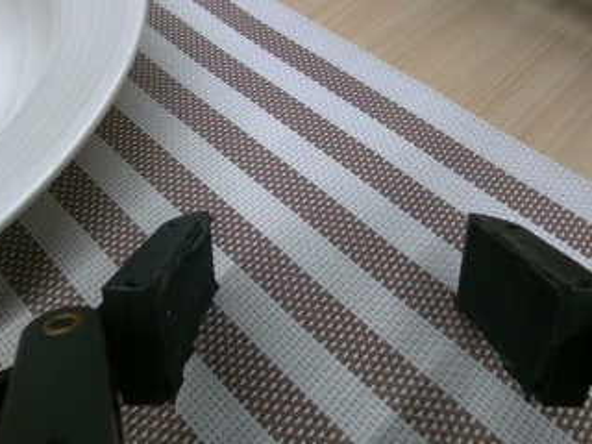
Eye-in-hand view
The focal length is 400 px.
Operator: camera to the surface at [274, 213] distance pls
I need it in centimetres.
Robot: ~11.8 cm.
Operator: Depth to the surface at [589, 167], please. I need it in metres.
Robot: ~0.125 m.
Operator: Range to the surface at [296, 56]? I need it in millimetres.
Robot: ~152 mm.
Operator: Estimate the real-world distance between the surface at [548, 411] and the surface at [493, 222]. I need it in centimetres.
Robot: ~4.7 cm.
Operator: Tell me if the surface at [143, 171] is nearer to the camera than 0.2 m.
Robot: Yes.
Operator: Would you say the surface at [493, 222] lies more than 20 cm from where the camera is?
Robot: No.
